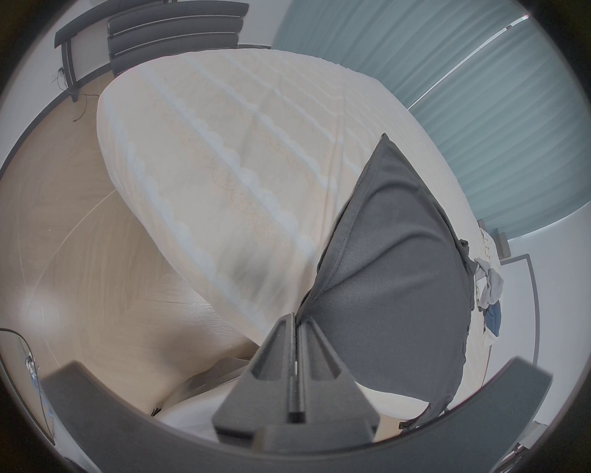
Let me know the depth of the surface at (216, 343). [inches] 17.2
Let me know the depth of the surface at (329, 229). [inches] 6.3
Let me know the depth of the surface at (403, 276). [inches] 7.1
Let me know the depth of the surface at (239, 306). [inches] 4.7
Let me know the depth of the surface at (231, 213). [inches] 4.9
